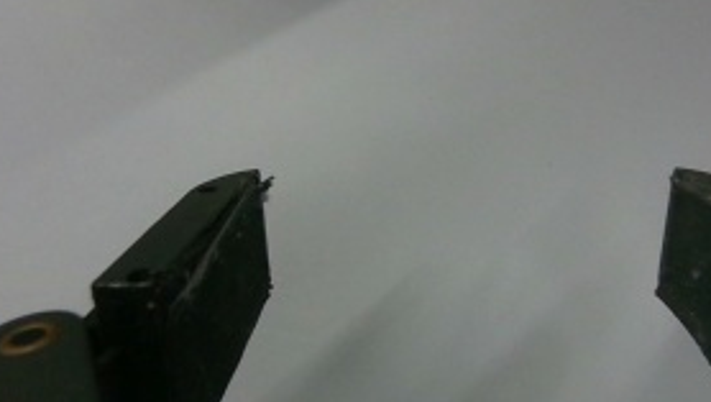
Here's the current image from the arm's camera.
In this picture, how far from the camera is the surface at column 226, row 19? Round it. Around 20 cm.
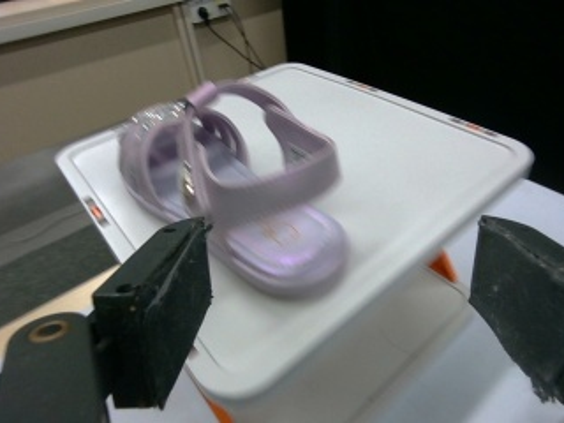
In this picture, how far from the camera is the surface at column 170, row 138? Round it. Around 24 cm.
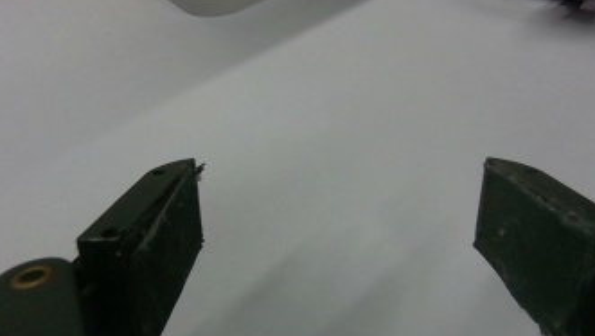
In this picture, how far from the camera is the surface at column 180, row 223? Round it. Around 9 cm.
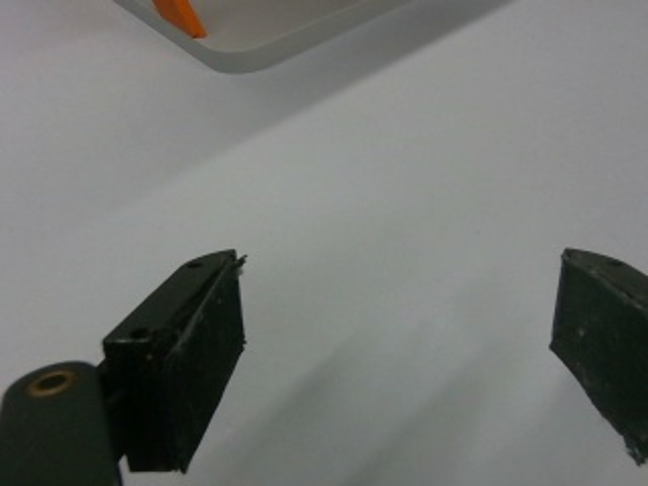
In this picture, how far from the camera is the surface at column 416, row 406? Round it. Around 12 cm.
